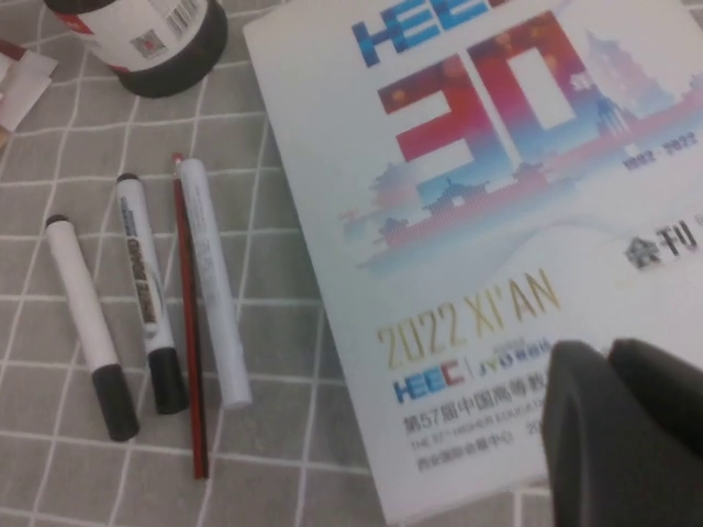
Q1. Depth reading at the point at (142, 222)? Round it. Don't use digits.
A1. thirty-eight centimetres

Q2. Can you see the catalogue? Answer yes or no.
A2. yes

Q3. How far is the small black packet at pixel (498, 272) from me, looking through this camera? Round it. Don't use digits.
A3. no small black packet in view

